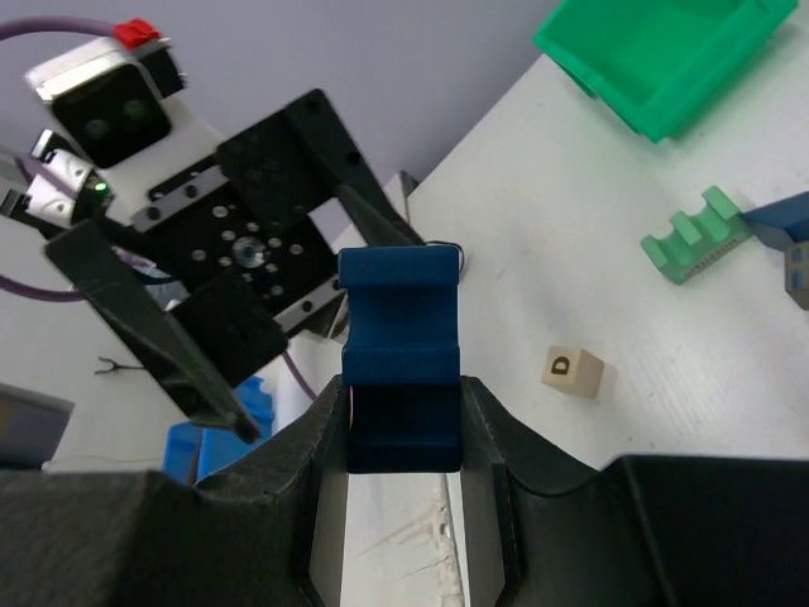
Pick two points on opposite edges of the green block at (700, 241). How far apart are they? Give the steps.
Actual size ≈ 3.9 cm
Opposite edges: (679, 213), (714, 260)
Size in the image = √((714 - 679)² + (260 - 213)²) = 59 px
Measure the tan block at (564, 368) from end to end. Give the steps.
Actual size ≈ 4.0 cm
Opposite edges: (545, 364), (600, 377)
Size in the image = √((600 - 545)² + (377 - 364)²) = 57 px
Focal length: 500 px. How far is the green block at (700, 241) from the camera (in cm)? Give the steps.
Distance from the camera = focal length · actual size / size in the image = 500 · 3.9 / 59 = 33.1 cm
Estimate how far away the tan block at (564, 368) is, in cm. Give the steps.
Distance from the camera = focal length · actual size / size in the image = 500 · 4.0 / 57 = 35.1 cm
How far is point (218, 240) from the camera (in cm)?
24.9
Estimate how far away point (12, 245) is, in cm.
198.8
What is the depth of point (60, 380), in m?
1.94
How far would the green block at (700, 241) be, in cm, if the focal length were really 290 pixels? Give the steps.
Distance from the camera = focal length · actual size / size in the image = 290 · 3.9 / 59 = 19.2 cm
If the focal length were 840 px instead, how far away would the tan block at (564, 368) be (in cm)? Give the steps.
Distance from the camera = focal length · actual size / size in the image = 840 · 4.0 / 57 = 58.9 cm
